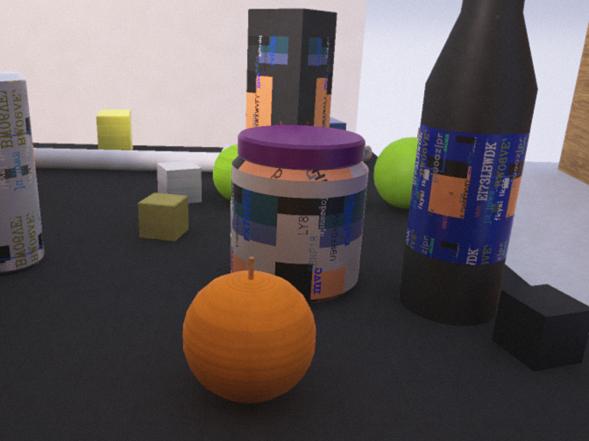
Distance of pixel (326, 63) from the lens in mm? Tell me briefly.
579 millimetres, roughly.
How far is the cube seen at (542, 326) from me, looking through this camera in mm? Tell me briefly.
The camera is 277 millimetres from the cube seen at (542, 326).
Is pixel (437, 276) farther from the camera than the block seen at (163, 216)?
No.
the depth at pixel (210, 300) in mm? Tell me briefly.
229 millimetres or so.
